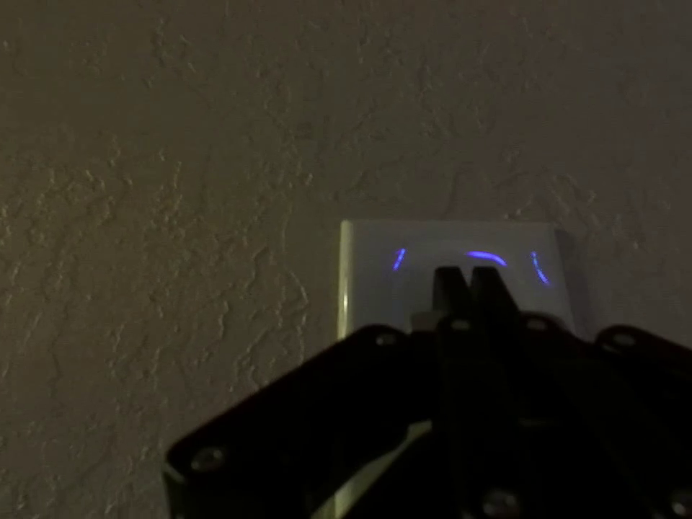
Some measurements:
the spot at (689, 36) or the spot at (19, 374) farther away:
The spot at (689, 36).
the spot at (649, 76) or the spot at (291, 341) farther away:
The spot at (649, 76).
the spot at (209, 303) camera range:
0.186 m.
